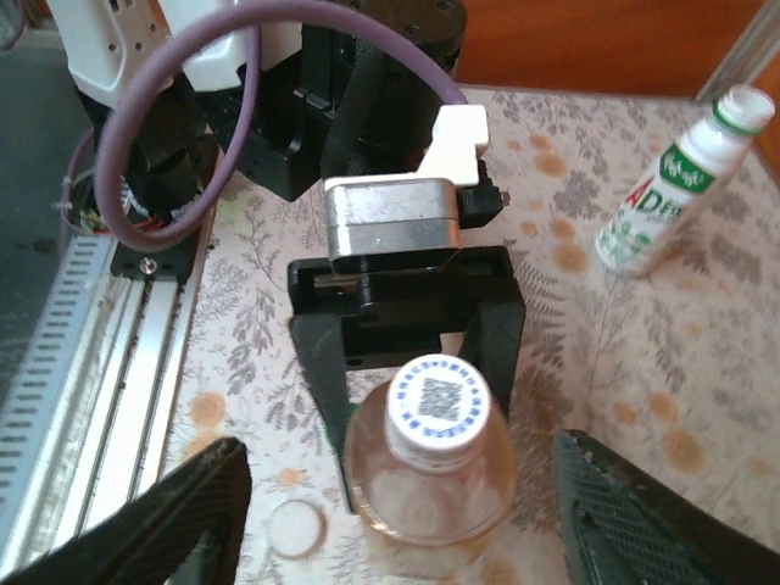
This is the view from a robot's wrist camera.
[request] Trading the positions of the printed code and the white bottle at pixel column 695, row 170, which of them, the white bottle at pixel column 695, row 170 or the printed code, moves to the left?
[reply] the white bottle
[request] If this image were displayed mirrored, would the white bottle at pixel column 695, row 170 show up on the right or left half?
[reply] left
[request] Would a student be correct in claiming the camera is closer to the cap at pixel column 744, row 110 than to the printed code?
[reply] no
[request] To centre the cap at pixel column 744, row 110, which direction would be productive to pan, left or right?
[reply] right
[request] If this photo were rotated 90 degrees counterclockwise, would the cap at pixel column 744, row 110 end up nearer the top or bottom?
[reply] top
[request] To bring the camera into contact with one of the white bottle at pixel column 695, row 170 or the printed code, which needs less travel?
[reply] the printed code
